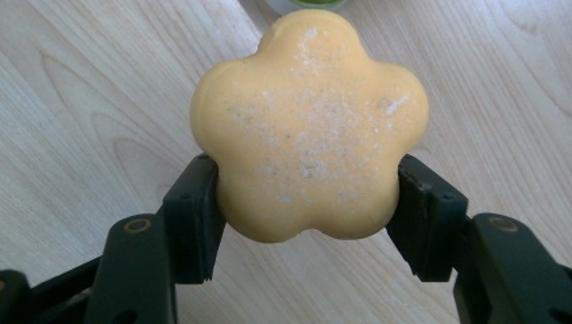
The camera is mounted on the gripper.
| the flower-shaped soap aperture needed | 6 cm |
| the flower-shaped soap camera range | 7 cm |
